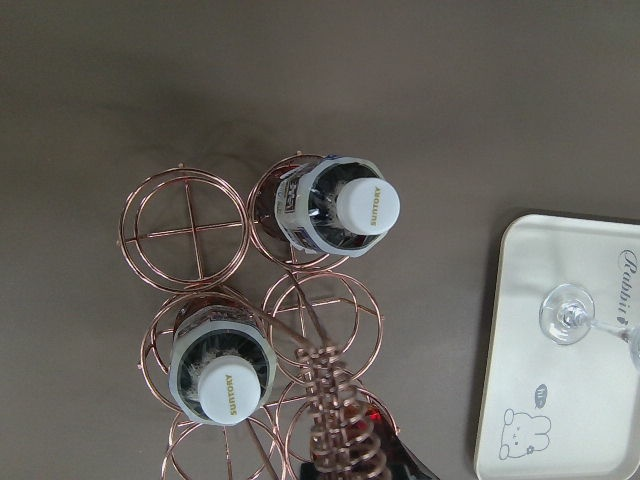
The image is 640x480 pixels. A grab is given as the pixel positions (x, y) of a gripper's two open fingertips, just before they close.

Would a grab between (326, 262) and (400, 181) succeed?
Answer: Yes

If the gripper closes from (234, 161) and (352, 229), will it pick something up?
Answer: No

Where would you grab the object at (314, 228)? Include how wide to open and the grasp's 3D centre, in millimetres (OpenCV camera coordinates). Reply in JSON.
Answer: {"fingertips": [[325, 154], [362, 283]], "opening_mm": 82, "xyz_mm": [15, -14, 283]}

